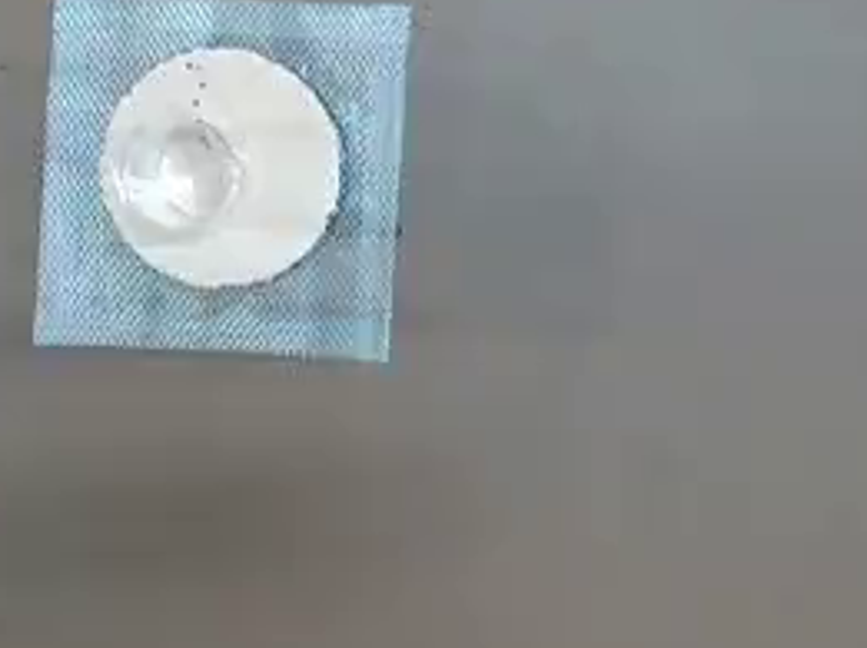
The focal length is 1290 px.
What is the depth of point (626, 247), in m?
0.577
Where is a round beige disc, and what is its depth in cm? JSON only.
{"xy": [220, 167], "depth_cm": 44.3}
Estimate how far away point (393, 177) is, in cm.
45.7
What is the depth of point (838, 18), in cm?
56.6
